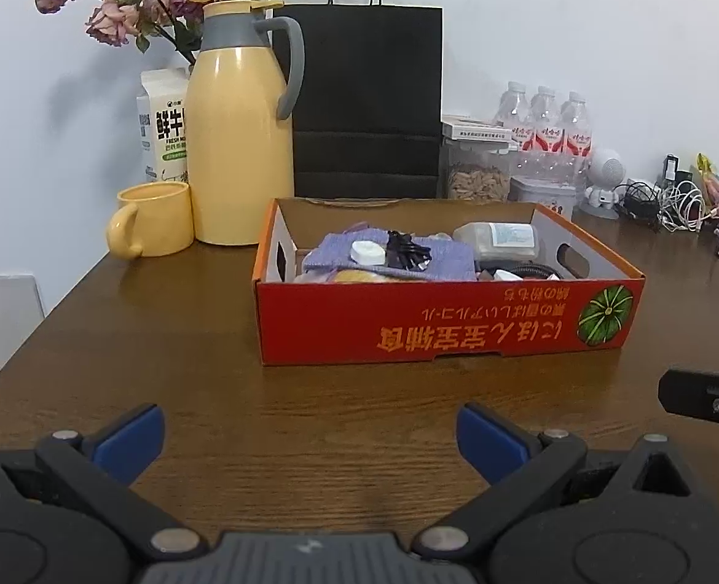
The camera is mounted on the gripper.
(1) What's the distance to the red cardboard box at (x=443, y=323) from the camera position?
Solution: The camera is 33.9 cm from the red cardboard box at (x=443, y=323).
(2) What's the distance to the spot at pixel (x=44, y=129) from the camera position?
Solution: The camera is 69.9 cm from the spot at pixel (x=44, y=129).
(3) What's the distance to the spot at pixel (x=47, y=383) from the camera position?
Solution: The camera is 30.0 cm from the spot at pixel (x=47, y=383).
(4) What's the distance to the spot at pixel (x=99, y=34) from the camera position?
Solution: The camera is 45.4 cm from the spot at pixel (x=99, y=34).
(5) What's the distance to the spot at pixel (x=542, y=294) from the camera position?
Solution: The camera is 33.7 cm from the spot at pixel (x=542, y=294).
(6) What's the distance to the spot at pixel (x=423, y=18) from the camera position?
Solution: The camera is 58.6 cm from the spot at pixel (x=423, y=18).
